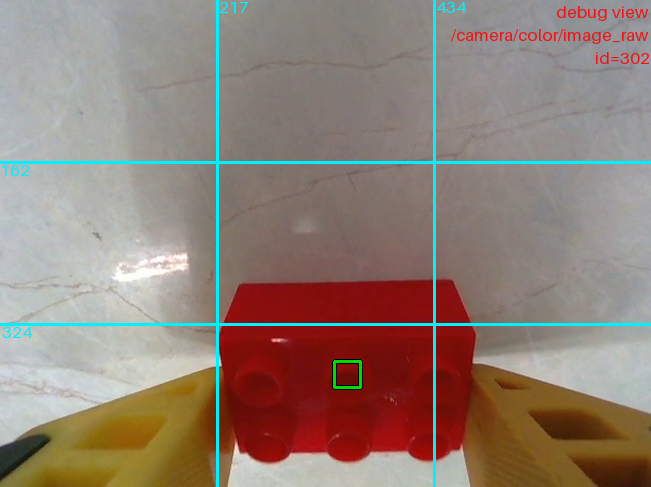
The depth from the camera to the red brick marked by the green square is 7.8 centimeters.
